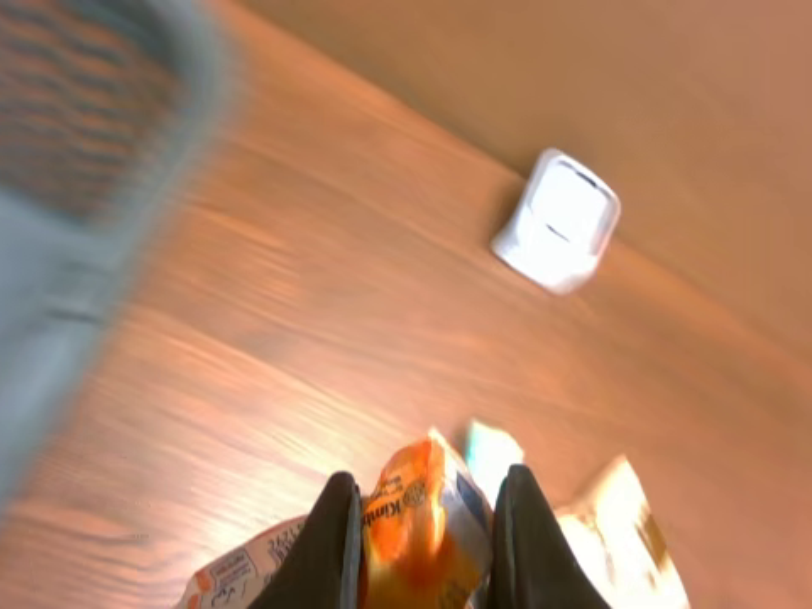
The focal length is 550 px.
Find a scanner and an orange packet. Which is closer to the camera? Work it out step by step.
Scanner: pixel (557, 220), depth ≈ 62.9 cm
Orange packet: pixel (415, 540), depth ≈ 7.6 cm
Depths: 7.6 < 62.9
Closer to the camera: orange packet
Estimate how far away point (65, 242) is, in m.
0.435
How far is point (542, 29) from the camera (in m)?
0.569
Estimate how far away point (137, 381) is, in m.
0.450
